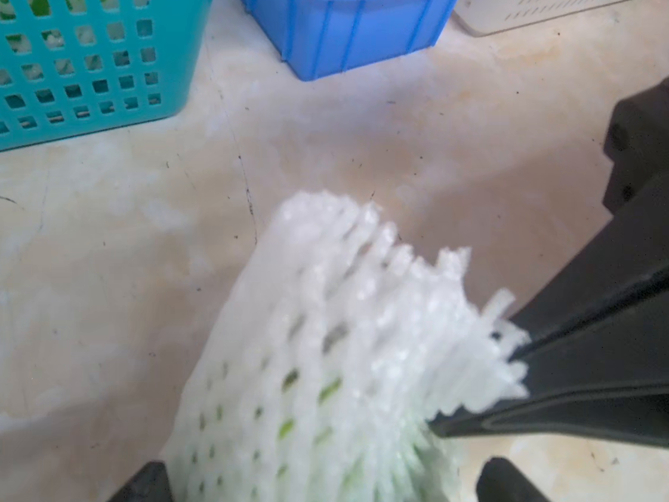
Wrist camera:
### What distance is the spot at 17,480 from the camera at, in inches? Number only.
5.1

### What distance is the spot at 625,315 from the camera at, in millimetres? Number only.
88

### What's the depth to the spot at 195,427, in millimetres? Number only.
91

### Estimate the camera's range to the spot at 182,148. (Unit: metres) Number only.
0.206

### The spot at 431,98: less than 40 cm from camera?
Yes

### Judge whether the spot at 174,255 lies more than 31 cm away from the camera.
No

